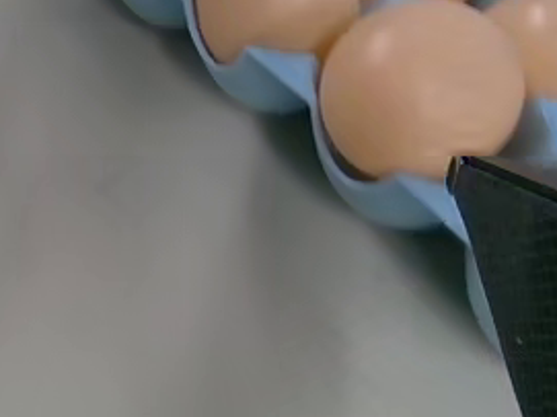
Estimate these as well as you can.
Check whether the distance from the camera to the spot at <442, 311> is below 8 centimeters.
no
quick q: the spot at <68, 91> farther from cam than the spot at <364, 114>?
yes
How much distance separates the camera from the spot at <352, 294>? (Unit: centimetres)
19.4 centimeters
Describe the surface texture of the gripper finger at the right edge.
It has a dark surface with a fine grid-like texture.
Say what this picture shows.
Several brown eggs sit in a light blue tray on a plain grey surface, with a dark gripper finger at the right.
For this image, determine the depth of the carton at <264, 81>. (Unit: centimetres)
20.3 centimeters
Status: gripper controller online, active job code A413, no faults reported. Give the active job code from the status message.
A413
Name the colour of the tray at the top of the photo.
The tray is light blue.
